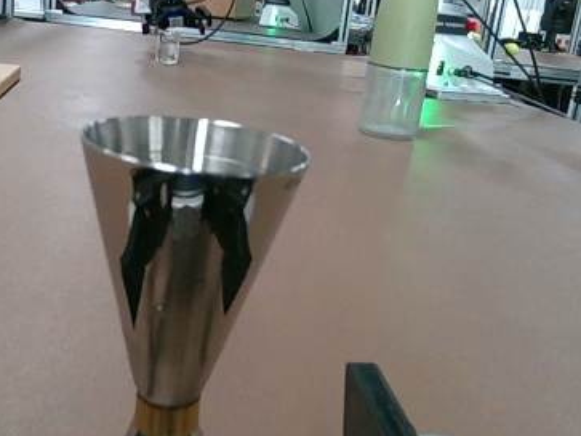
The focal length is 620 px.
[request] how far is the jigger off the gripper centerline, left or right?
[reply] Right: 0.3 in
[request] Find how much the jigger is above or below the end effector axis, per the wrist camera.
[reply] Up: 2.2 in
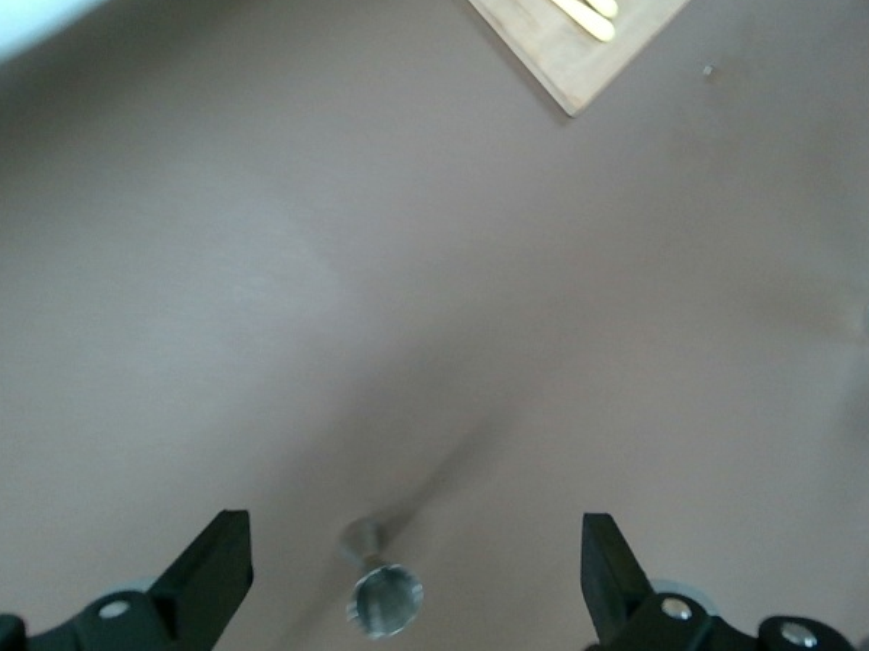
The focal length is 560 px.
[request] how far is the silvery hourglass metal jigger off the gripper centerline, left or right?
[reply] Left: 1.6 in
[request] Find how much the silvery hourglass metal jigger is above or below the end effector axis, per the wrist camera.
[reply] Down: 6.7 in
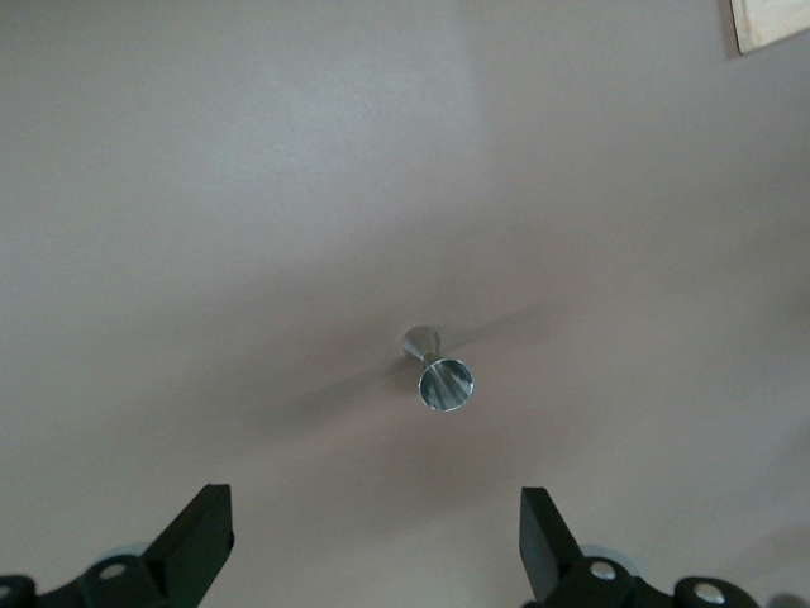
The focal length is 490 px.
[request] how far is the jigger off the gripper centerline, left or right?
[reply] Right: 1.6 in
